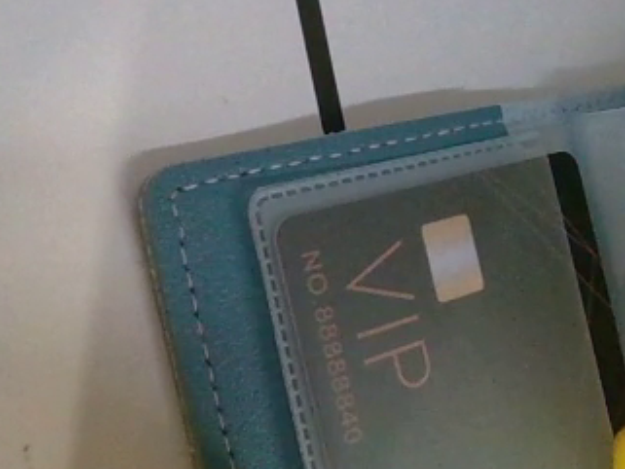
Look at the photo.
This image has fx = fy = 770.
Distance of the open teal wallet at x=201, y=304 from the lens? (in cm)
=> Depth: 9.2 centimeters.
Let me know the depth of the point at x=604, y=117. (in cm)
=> Roughly 13.2 centimeters.
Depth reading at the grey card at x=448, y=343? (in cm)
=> About 10.6 centimeters from the camera.
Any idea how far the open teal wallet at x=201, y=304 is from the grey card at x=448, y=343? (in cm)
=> I'd say 3.5 centimeters.
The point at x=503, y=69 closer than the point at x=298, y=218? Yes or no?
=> No
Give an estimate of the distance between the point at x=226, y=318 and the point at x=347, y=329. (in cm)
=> My estimate is 1.6 centimeters.
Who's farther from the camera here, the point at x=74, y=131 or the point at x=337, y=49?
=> That's the point at x=337, y=49.
